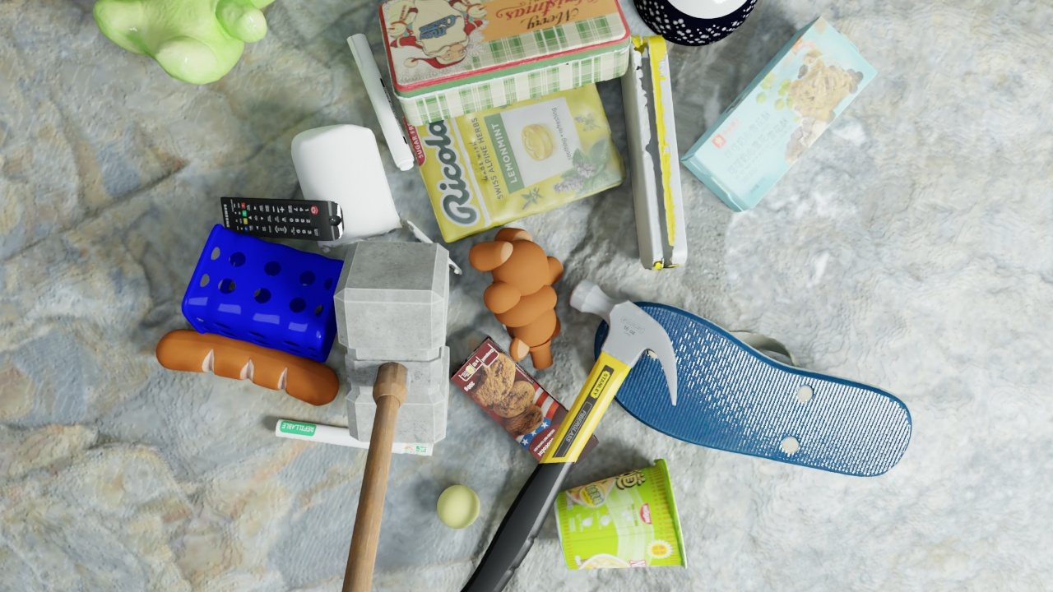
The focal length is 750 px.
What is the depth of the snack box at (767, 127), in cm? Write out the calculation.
Edge pixels: (848, 39), (709, 190)
Physical span ≈ 18.8 cm
Span in the image = √((848 − 709)² + (190 − 39)²) = 205 px
Depth = focal length × physical span ÷ span in the image = 750 × 18.8 ÷ 205 = 68.8 cm
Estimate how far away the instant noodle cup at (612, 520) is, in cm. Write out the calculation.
Edge pixels: (555, 515), (678, 515)
Physical span ≈ 11.3 cm
Span in the image = 678 − 555 = 123 px
Depth = focal length × physical span ÷ span in the image = 750 × 11.3 ÷ 123 = 68.9 cm
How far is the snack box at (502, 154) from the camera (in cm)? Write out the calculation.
Edge pixels: (425, 186), (610, 125)
Physical span ≈ 17.7 cm
Span in the image = √((610 − 425)² + (186 − 125)²) = 195 px
Depth = focal length × physical span ÷ span in the image = 750 × 17.7 ÷ 195 = 68.1 cm
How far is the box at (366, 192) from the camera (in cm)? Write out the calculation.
Edge pixels: (292, 139), (430, 242)
Physical span ≈ 15.2 cm
Span in the image = √((430 − 292)² + (242 − 139)²) = 172 px
Depth = focal length × physical span ÷ span in the image = 750 × 15.2 ÷ 172 = 66.3 cm
